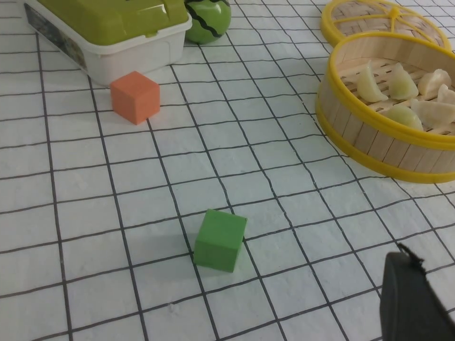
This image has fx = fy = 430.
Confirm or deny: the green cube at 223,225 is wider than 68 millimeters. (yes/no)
no

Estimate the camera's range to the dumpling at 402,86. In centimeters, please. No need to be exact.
about 55 centimeters

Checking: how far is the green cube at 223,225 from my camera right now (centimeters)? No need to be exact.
about 36 centimeters

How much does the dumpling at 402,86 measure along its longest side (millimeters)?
about 43 millimeters

